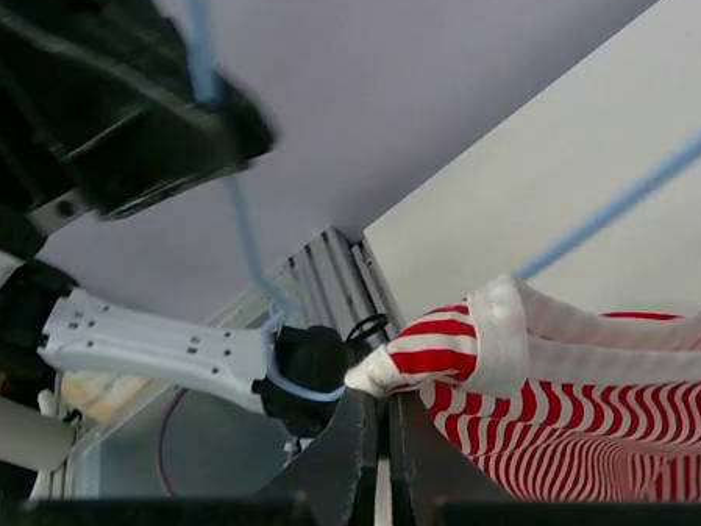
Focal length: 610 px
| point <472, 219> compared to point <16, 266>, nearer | point <16, 266> |
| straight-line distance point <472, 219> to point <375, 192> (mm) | 177 |
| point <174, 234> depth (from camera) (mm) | 797 |
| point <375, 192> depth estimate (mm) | 829 |
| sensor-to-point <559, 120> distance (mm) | 691 |
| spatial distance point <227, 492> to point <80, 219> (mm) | 366 |
